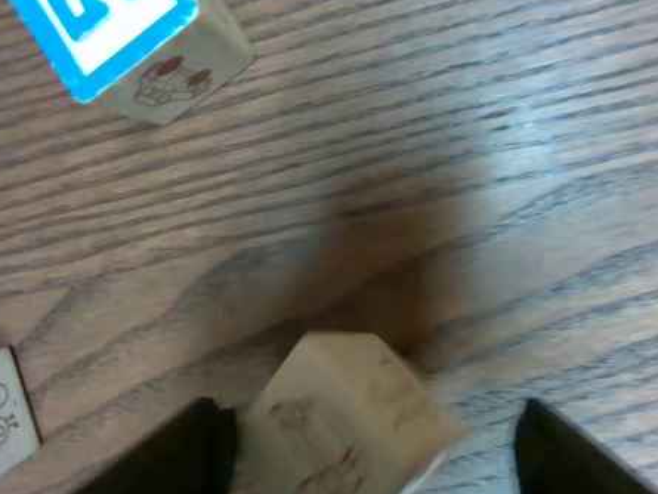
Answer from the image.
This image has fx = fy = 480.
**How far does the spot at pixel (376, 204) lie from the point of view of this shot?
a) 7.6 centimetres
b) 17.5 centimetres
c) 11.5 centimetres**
c

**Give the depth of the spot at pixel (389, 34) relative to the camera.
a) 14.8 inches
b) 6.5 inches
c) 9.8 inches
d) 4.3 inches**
d

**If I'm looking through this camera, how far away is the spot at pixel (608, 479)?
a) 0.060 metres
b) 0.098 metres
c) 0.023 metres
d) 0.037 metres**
a

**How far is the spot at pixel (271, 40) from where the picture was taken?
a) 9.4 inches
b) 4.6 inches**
b

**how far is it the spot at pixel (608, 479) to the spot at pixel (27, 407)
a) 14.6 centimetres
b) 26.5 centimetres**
a

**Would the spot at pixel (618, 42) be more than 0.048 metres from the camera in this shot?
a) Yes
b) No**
a

